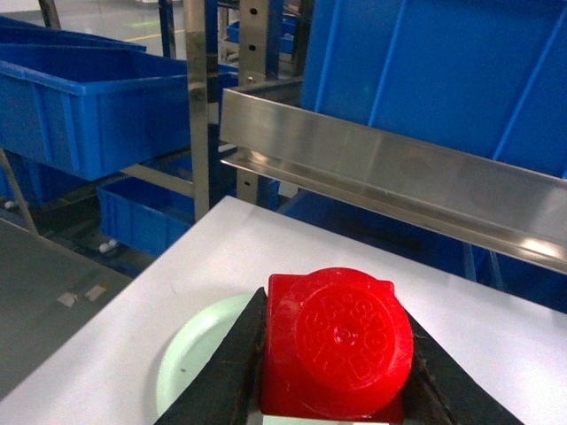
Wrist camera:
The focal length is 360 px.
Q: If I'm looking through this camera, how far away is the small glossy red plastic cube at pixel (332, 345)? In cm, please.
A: The small glossy red plastic cube at pixel (332, 345) appears at a camera distance of 6.6 cm.
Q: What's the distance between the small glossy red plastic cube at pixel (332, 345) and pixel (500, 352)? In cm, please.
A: The actual distance between the small glossy red plastic cube at pixel (332, 345) and pixel (500, 352) is close to 43.1 cm.
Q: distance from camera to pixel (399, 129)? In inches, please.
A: Pixel (399, 129) appears at a camera distance of 15.9 in.
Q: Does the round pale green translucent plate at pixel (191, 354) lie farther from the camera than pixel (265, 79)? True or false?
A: False.
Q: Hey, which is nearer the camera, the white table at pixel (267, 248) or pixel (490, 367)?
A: Checking the white table at pixel (267, 248) against pixel (490, 367), the one with less depth is pixel (490, 367).
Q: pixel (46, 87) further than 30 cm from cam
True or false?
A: True.
